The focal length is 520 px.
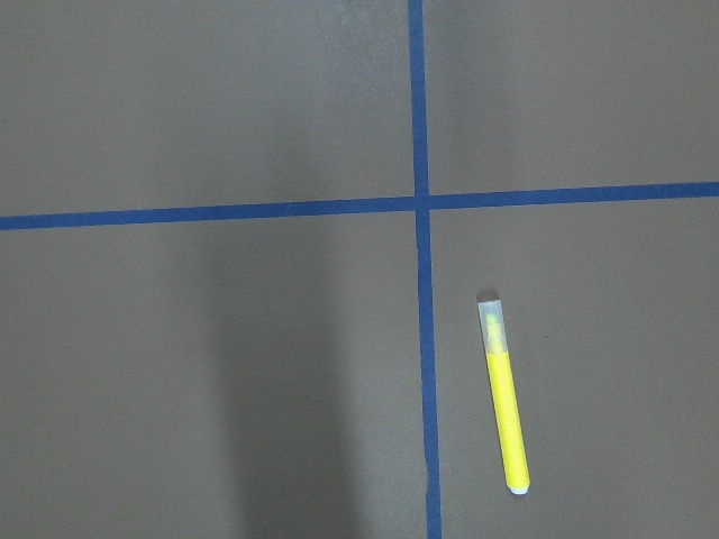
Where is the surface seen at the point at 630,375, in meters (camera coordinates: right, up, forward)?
(0.189, -0.076, 0.362)

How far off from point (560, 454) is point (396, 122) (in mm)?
262

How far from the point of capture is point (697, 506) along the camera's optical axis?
0.361 m

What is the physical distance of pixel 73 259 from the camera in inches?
15.11

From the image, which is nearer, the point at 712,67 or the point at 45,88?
the point at 712,67

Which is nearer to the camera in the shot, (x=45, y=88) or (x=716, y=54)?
(x=716, y=54)

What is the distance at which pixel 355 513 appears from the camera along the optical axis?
374 mm

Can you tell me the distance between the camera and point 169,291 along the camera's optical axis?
38.0 cm

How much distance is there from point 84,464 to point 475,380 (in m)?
0.296

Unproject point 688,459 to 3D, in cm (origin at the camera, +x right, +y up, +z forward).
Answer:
(23.0, -13.5, 36.1)

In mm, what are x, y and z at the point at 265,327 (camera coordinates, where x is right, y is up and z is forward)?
(-68, -43, 376)

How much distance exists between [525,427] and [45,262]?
370mm

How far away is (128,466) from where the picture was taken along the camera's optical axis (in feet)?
1.259

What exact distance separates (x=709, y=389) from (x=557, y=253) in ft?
0.463

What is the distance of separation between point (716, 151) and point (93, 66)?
1.467 feet

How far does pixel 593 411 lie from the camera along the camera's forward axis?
364mm

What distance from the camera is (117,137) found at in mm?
380

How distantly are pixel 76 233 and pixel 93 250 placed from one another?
0.73 inches

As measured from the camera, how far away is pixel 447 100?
36.5 centimetres

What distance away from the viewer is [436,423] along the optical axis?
370 mm
